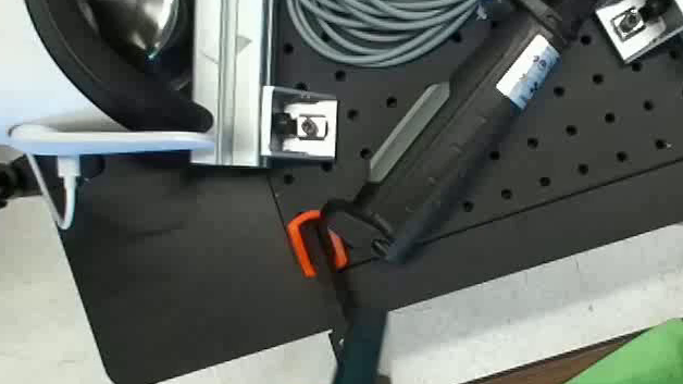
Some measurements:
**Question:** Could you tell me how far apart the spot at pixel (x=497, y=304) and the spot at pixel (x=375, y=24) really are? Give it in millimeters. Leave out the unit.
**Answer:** 874

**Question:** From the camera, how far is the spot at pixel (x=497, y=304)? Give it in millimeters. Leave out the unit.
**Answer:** 1323

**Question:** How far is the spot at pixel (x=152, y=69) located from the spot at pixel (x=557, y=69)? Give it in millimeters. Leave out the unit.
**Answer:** 264

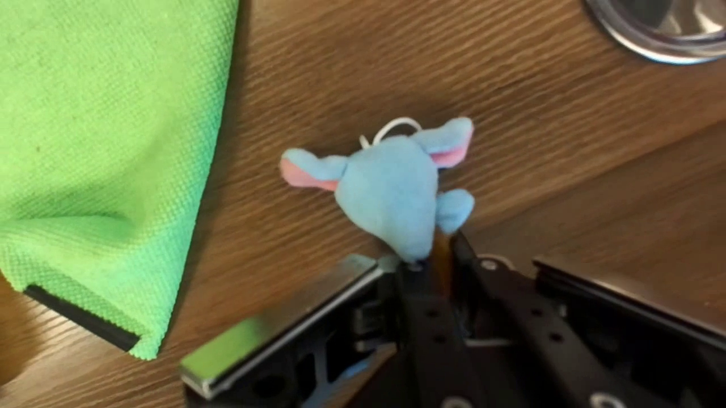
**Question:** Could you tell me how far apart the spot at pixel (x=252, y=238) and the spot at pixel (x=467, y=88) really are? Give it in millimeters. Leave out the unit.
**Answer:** 108

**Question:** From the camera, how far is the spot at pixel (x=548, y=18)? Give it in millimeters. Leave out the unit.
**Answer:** 149

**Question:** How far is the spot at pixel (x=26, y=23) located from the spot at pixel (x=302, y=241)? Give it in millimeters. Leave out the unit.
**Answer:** 127

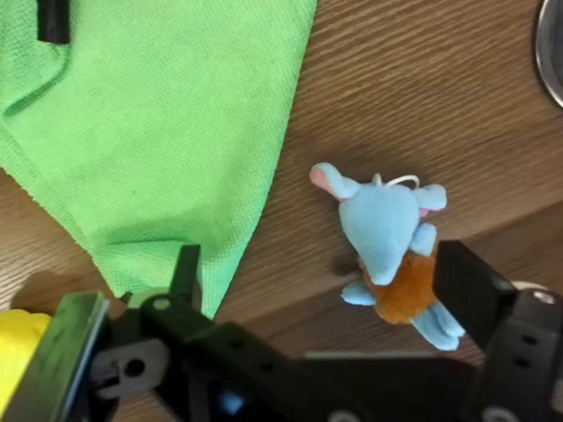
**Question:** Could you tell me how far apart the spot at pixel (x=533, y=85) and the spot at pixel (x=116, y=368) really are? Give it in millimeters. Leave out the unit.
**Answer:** 225

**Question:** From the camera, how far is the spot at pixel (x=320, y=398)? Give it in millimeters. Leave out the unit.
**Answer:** 73

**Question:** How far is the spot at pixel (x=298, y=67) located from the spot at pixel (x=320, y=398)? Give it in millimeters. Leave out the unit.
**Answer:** 166

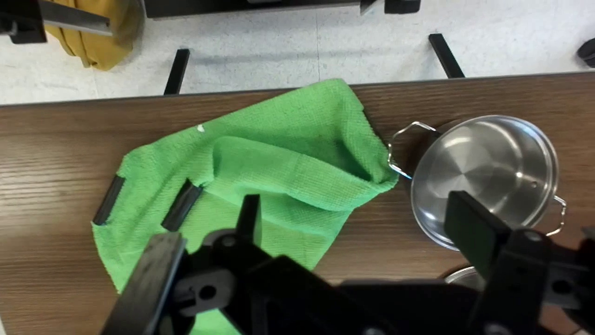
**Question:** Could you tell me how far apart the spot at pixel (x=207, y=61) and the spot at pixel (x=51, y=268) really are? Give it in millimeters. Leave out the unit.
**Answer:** 753

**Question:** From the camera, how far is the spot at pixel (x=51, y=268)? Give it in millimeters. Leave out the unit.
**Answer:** 288

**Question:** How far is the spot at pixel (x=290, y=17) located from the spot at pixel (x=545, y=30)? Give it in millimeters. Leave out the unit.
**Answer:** 693

